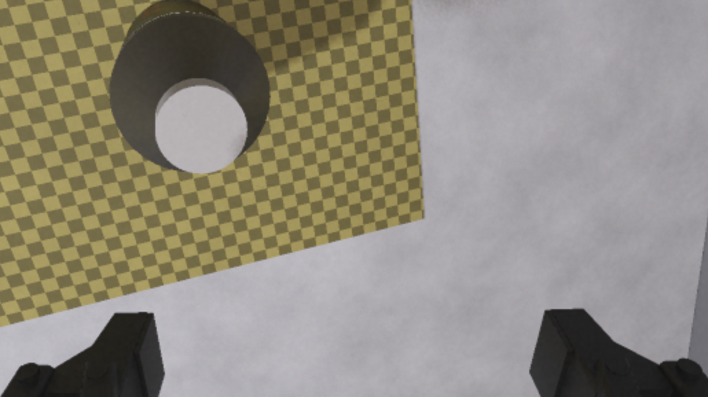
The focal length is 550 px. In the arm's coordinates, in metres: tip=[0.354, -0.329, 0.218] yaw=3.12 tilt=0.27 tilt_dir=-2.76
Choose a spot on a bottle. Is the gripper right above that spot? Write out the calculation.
Bottle: at (191, 106)
Spot straight below the gripper: (233, 118)
Gap right in the image ≈ -0.031 m
Gap up in the image ≈ 0.049 m
Image right, in the arm's axes = (cos(yaw), sin(yaw)) = (cos(3.12), sin(3.12)) = (-1.000, 0.022)
Image up, in the arm's axes = (-sin(yaw), cos(yaw)) = (-0.022, -1.000)
Move = gap right * image right + gap up * image up = -0.031 * (-1.000, 0.022) + 0.049 * (-0.022, -1.000) = (0.030, -0.050) m
Goal = tip + move = (0.354, -0.329) + (0.030, -0.050) = (0.384, -0.379) m
Distance to move = sqrt(0.030^2 + (-0.050)^2) = 0.058 m
Lined up (within 0.02 m)? 0.058 >= 0.02, so no
